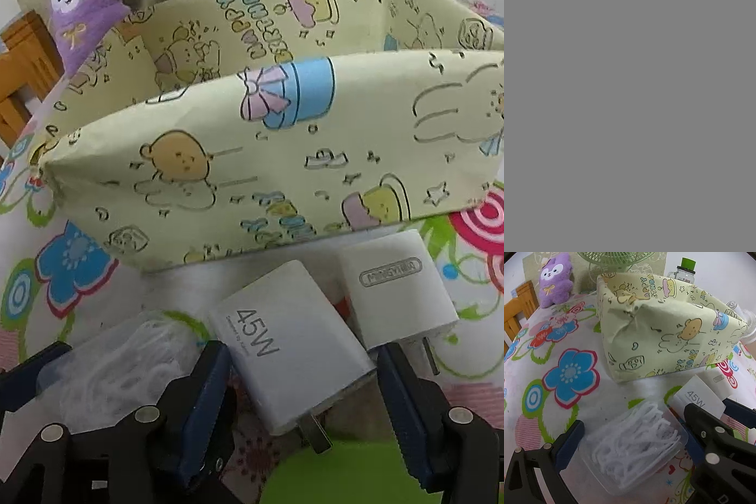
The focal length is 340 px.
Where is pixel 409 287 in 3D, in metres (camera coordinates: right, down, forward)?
(0.061, 0.014, 0.120)

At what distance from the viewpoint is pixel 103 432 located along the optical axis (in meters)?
0.07

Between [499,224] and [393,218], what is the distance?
2.56 inches

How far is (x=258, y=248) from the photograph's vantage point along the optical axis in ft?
0.54

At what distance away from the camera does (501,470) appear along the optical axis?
5.0 centimetres

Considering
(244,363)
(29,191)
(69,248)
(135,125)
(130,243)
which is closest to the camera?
(135,125)

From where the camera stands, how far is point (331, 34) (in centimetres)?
19.5

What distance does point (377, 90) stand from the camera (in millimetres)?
88

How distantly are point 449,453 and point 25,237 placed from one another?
308 mm

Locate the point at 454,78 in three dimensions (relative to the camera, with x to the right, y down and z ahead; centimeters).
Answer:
(6.2, -5.7, 8.2)

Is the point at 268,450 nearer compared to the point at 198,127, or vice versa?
the point at 198,127

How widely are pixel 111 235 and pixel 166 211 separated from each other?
0.03 m

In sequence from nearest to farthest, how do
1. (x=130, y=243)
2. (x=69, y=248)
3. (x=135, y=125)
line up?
(x=135, y=125)
(x=130, y=243)
(x=69, y=248)

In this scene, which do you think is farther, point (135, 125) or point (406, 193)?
point (406, 193)

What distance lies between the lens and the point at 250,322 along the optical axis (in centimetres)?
12.7

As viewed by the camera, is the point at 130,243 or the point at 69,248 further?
the point at 69,248

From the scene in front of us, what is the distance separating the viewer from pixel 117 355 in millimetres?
145

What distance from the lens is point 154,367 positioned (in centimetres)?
13.7

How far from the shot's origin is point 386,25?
0.595 feet

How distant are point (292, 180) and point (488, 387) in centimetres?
12.2

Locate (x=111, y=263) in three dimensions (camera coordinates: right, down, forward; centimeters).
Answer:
(-8.8, 0.6, 19.6)

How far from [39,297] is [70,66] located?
15.35 inches

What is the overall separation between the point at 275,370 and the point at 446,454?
65 mm
